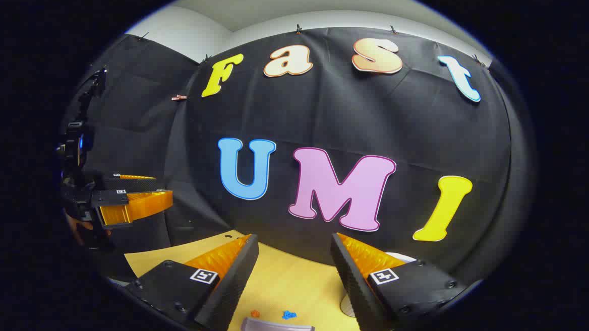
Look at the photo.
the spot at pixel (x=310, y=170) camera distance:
58 cm.
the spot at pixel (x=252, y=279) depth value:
47 cm.
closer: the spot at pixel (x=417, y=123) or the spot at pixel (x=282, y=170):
The spot at pixel (x=417, y=123).
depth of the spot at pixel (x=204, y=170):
85 cm.
